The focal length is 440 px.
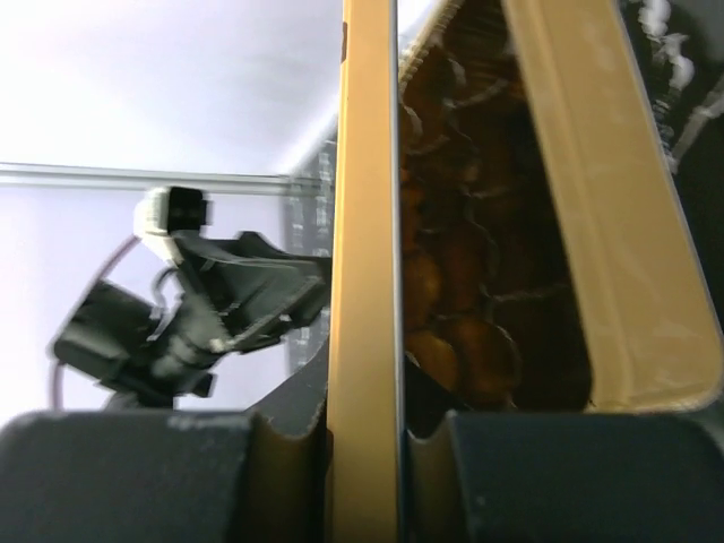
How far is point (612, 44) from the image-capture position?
0.155 m

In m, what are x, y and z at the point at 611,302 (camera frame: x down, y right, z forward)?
(0.008, 0.070, 0.126)

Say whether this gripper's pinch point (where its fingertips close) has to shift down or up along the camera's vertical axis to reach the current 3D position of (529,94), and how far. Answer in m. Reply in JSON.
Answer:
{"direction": "up", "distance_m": 0.081}

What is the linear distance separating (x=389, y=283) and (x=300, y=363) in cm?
3.6

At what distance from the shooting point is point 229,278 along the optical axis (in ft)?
1.014

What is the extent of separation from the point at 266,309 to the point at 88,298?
15.5 cm

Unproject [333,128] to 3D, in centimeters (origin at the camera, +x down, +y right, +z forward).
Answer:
(-17.8, -4.0, 53.2)

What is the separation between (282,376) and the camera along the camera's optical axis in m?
0.097

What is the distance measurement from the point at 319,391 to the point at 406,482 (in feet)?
0.082

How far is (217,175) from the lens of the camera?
796mm

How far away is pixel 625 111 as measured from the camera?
0.482 feet

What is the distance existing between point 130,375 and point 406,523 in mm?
350

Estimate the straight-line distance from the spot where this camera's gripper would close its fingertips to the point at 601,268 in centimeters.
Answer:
7.6

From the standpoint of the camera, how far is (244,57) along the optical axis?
41.3 centimetres

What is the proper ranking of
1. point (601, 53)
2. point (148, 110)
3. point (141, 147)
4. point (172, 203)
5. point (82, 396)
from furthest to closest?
1. point (82, 396)
2. point (141, 147)
3. point (148, 110)
4. point (172, 203)
5. point (601, 53)

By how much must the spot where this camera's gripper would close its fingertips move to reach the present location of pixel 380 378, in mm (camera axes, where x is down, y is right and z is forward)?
(-2, 4, -74)

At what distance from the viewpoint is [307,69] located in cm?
43.9

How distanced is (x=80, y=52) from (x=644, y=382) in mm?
485

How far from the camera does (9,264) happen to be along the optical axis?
2.275ft

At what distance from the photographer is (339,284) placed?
81 millimetres

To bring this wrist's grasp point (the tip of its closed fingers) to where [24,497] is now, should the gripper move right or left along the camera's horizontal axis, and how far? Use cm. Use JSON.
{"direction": "left", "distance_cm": 2.2}

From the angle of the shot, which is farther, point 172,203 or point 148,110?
point 148,110

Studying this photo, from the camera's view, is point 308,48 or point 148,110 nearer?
point 308,48

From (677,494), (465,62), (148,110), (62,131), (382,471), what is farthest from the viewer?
(62,131)

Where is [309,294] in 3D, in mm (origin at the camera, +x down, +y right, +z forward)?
(12, -38, 297)

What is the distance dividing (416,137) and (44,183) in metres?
0.726
